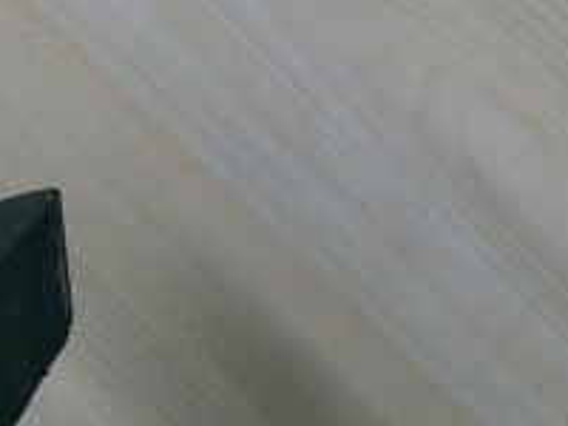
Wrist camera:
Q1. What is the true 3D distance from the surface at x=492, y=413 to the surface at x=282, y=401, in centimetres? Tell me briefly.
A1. Roughly 5.8 centimetres in a straight line.

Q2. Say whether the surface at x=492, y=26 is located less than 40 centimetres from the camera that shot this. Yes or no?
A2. Yes

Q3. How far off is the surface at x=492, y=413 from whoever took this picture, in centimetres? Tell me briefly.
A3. It's 17.0 centimetres away.

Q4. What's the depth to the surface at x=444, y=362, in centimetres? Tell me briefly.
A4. The camera is 17.0 centimetres from the surface at x=444, y=362.

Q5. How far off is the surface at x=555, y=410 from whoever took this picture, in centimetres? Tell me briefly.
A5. Close to 17.3 centimetres.

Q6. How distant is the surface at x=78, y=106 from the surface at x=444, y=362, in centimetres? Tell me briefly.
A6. Around 12.0 centimetres.

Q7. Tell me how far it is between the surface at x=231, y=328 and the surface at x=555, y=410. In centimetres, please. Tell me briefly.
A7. Around 9.3 centimetres, point to point.

